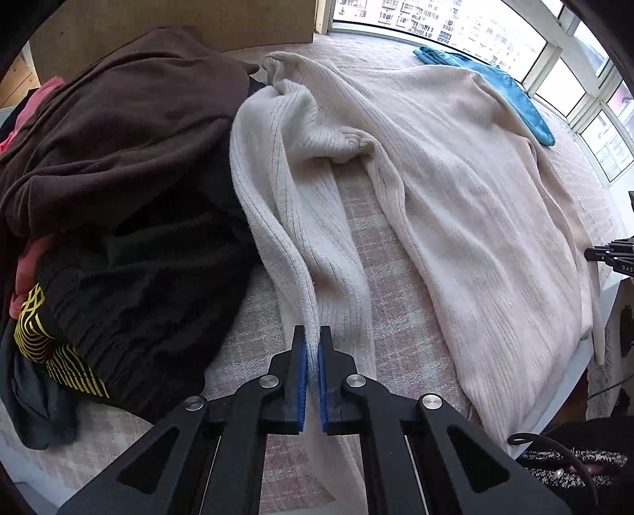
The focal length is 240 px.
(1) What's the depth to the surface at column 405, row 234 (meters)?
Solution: 0.167 m
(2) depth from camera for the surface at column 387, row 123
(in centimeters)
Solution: 18.3 cm
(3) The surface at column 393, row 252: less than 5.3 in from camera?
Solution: No
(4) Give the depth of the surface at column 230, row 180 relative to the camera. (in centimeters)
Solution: 14.2 cm
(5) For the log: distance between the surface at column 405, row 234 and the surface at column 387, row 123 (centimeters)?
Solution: 10.6 cm
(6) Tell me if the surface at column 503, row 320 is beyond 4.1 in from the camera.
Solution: Yes
